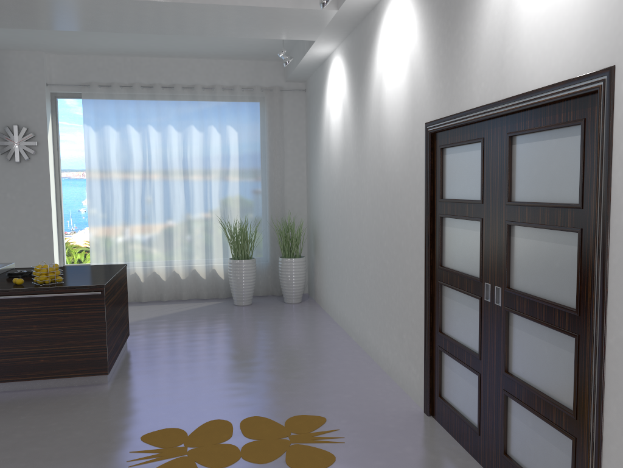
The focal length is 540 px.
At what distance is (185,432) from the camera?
3.61 meters

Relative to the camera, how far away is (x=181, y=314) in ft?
23.1

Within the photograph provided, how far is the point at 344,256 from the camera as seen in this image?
609cm

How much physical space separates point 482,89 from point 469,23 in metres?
0.43

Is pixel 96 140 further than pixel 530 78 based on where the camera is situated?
Yes

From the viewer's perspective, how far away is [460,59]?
3201 mm

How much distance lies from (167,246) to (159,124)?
1.74m

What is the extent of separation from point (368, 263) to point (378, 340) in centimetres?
73

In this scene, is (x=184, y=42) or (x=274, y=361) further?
(x=184, y=42)

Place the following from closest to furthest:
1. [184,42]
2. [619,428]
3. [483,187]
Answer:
[619,428], [483,187], [184,42]

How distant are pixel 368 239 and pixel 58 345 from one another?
2843 mm

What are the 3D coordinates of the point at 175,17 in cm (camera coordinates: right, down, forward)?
(-125, -199, 496)

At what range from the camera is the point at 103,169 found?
7586mm

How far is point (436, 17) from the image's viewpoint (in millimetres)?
3514

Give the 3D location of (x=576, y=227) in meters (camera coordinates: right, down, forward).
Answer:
(1.12, -0.03, 2.27)

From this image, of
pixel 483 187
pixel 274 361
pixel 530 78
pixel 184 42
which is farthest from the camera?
pixel 184 42

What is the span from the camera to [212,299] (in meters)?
8.00

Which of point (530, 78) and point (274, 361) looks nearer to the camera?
point (530, 78)

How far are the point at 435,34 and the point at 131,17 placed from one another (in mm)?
2922

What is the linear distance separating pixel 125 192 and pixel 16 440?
4.59 m

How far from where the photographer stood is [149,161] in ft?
25.3

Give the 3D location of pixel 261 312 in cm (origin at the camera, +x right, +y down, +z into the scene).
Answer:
(-66, 103, 713)

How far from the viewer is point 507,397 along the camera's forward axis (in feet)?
9.41
